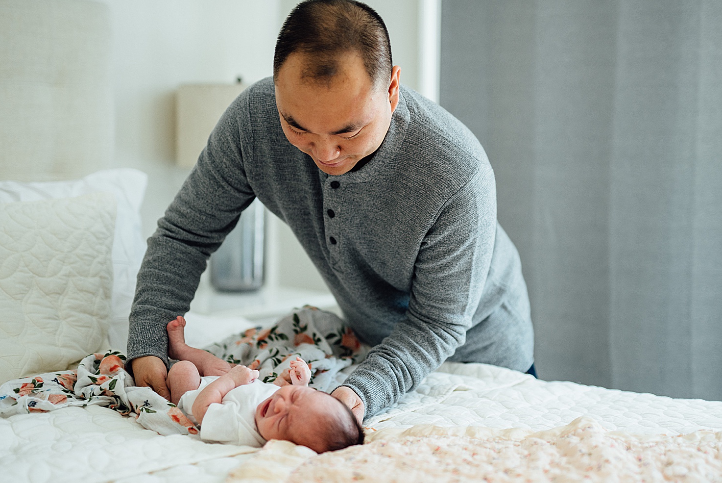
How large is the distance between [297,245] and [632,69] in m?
1.43

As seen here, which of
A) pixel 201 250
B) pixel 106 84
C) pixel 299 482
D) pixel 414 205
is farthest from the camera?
pixel 106 84

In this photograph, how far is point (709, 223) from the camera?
7.06 feet

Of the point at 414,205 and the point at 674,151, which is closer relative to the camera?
the point at 414,205

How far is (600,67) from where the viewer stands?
2365 mm

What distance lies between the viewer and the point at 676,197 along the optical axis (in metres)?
2.22

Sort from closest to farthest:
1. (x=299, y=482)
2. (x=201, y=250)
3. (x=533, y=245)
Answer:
(x=299, y=482), (x=201, y=250), (x=533, y=245)

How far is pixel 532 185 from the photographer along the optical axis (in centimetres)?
254

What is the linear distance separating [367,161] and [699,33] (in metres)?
1.42

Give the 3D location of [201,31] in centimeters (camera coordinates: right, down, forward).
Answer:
(-53, -69, 241)

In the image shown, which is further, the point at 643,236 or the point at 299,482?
the point at 643,236

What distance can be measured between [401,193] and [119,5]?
1.38 m

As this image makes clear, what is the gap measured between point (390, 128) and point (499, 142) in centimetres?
144

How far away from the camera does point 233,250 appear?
251 cm

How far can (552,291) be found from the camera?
2.51 meters

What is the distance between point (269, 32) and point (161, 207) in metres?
0.75

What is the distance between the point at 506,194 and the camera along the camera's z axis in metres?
2.59

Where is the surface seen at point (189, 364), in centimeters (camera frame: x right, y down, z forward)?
(-30, 22, 129)

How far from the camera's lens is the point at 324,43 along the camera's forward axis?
1.04 metres

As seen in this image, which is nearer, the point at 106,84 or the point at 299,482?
the point at 299,482

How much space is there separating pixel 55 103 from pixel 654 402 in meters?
1.67

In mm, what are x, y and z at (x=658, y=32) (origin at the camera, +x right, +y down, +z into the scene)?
(936, -658, 2229)

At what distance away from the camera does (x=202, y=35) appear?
2.41m
